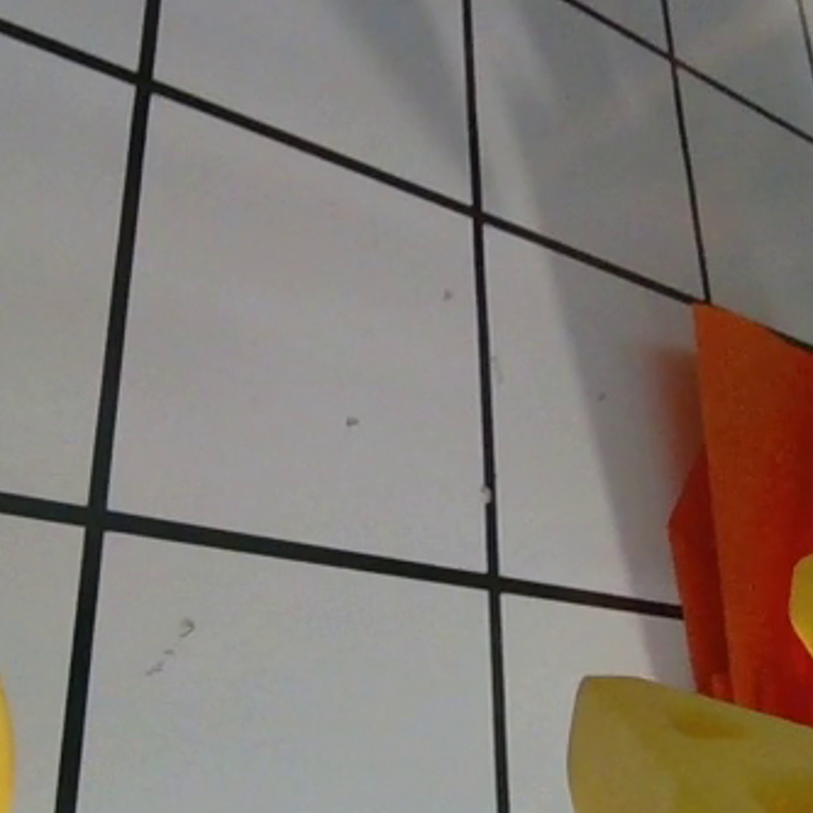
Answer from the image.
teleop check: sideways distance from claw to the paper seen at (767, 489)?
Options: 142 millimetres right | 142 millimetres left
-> 142 millimetres right
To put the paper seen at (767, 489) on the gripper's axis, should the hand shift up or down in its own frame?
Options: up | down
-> down
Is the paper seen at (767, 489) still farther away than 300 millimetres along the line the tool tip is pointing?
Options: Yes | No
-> No
